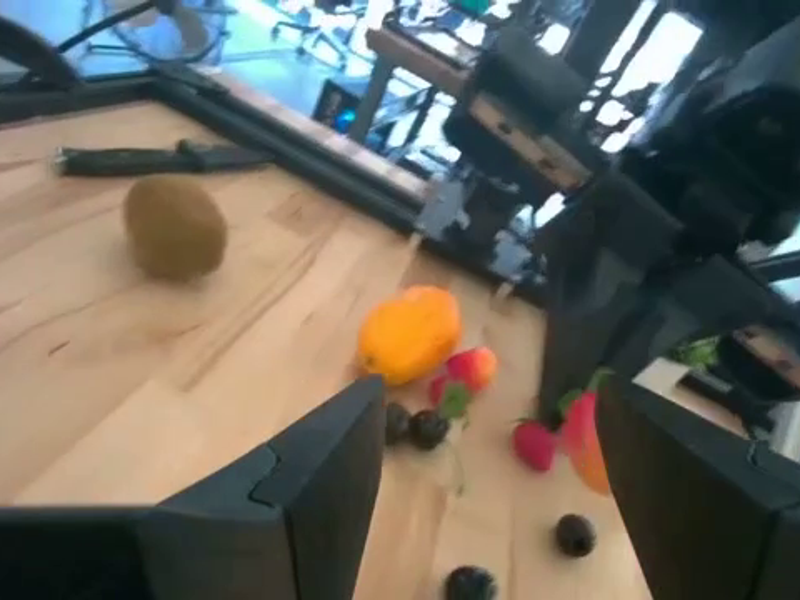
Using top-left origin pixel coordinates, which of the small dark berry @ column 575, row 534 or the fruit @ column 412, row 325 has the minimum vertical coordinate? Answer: the fruit
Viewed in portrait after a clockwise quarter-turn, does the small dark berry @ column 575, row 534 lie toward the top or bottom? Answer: bottom
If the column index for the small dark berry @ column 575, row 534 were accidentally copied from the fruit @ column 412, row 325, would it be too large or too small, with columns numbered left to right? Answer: too small
